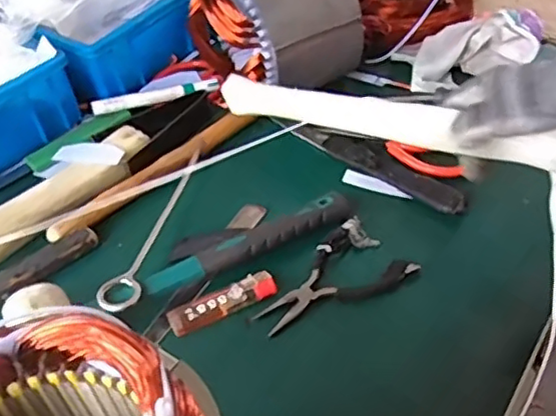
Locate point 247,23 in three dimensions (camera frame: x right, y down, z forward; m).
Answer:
(-0.028, -0.174, 0.606)

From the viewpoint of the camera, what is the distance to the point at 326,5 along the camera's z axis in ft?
1.965

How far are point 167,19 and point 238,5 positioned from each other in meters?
0.138

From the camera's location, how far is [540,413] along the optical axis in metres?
1.169

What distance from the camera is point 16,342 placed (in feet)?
0.995

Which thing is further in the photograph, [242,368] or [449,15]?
[449,15]

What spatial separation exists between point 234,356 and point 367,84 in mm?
362

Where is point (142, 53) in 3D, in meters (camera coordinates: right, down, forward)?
(-0.152, -0.174, 0.728)

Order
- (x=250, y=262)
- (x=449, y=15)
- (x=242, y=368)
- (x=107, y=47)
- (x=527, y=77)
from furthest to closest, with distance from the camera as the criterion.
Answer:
(x=449, y=15) → (x=107, y=47) → (x=250, y=262) → (x=242, y=368) → (x=527, y=77)

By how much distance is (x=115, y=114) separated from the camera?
700 millimetres

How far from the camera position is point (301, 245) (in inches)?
21.54

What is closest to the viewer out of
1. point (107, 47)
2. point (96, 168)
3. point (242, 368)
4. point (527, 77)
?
point (527, 77)

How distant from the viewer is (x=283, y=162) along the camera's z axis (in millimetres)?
625

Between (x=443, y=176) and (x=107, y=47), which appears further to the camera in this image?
(x=107, y=47)

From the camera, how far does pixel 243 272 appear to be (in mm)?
532

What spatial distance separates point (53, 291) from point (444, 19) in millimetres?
534

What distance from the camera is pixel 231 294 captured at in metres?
0.510

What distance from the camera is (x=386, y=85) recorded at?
0.707m

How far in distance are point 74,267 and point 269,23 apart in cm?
28.8

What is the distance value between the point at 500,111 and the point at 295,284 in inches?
8.58

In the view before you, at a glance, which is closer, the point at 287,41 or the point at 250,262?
the point at 250,262

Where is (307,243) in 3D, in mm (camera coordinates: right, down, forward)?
(25, 30, 547)

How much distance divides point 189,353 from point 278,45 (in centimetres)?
30.7
